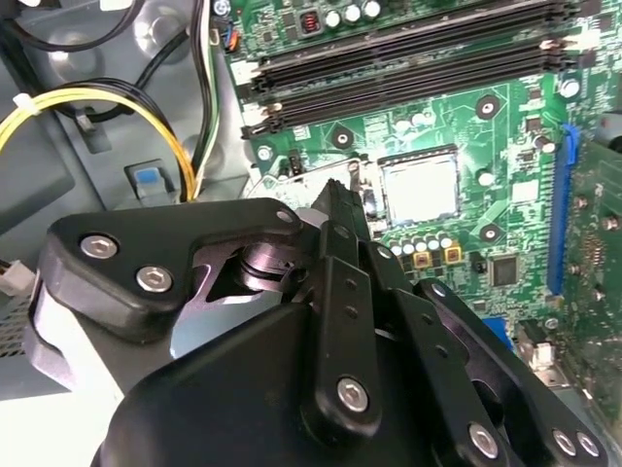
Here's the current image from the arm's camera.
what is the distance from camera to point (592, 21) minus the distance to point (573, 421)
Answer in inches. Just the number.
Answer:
3.5
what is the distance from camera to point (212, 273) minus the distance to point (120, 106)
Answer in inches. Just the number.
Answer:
-4.5
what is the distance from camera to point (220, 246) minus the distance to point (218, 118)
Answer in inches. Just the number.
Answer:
-4.2
